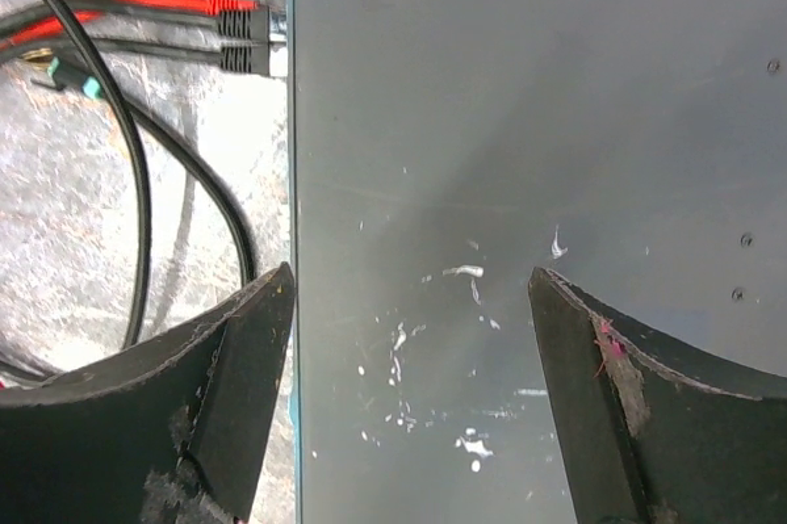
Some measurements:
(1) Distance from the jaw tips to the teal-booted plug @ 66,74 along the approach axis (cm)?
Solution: Roughly 12.2 centimetres
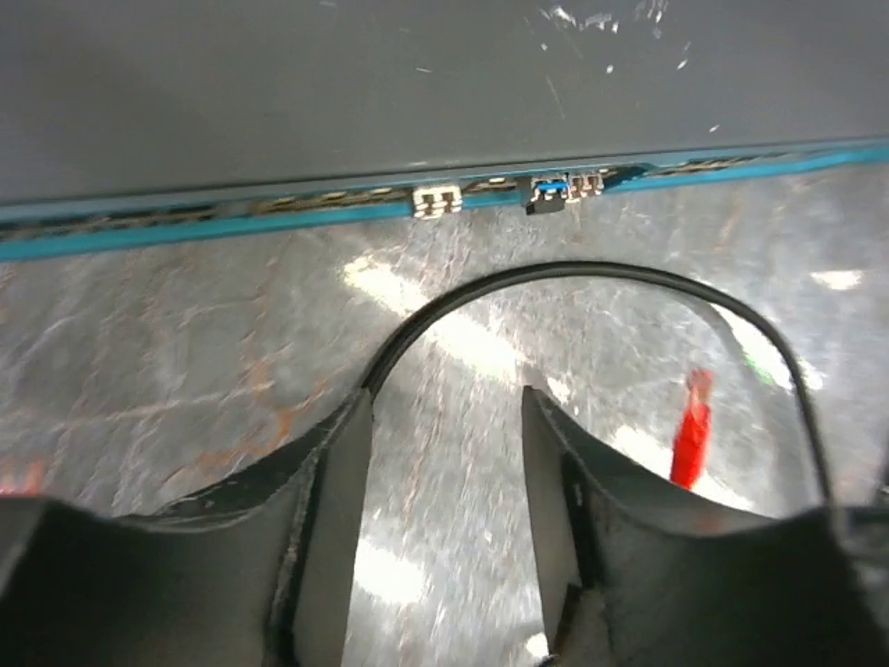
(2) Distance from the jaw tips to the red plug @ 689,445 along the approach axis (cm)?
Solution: Roughly 0.7 centimetres
